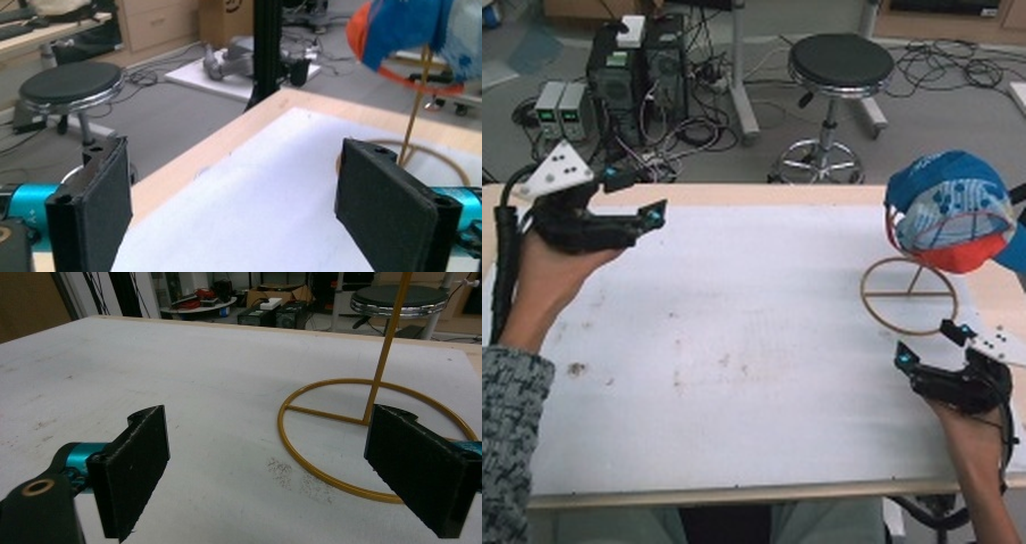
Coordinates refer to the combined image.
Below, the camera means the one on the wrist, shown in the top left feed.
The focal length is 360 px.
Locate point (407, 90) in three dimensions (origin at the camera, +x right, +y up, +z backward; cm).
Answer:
(99.3, 27.0, -227.6)

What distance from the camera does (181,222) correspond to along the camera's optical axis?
42.2 cm

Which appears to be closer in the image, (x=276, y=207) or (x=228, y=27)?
(x=276, y=207)

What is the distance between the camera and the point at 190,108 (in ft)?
6.930

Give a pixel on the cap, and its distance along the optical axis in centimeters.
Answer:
(459, 10), 34.5 centimeters

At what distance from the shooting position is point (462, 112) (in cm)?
213.0

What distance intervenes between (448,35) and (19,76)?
175.6 cm

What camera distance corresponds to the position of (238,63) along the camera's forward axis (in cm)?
236.8

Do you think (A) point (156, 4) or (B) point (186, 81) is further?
(A) point (156, 4)

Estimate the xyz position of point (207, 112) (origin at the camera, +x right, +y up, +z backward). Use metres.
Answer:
(-0.200, 0.137, -2.065)

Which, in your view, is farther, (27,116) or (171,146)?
(27,116)

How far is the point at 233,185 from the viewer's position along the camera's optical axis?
1.580ft

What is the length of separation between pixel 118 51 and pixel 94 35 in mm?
235

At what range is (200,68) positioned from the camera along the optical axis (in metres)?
2.644

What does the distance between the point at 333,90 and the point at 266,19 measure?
1054 millimetres

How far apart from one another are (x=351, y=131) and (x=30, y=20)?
4.894 ft

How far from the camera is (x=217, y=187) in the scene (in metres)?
0.479

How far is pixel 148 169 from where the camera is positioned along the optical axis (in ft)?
5.196
